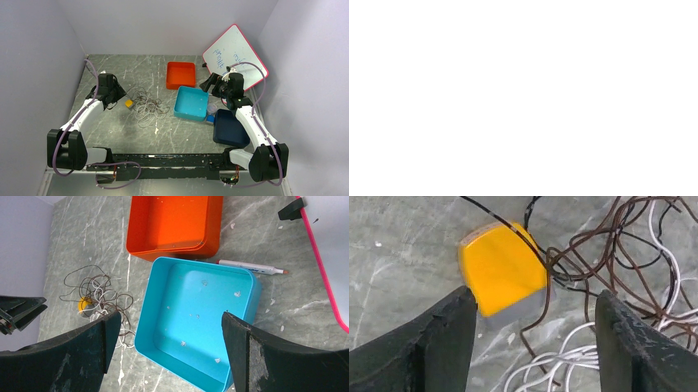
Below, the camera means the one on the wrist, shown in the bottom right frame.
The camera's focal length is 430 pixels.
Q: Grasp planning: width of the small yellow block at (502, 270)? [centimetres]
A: Best guess: 3.9 centimetres.
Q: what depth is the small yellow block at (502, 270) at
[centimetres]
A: Somewhere near 23.0 centimetres.
